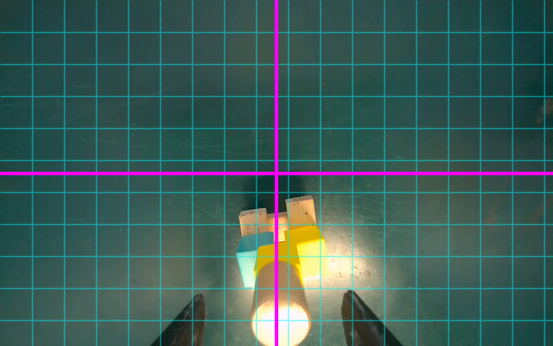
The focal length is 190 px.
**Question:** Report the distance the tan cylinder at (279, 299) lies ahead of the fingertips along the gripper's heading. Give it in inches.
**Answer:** About 0.3 in along the axis.

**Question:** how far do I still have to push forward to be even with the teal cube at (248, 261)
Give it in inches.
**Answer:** 2.0 in from the fingertips.

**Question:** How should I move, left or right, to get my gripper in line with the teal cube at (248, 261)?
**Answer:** Left, that's it.

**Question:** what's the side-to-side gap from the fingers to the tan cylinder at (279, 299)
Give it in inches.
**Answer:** For the tan cylinder at (279, 299): 0.2 in to the right.

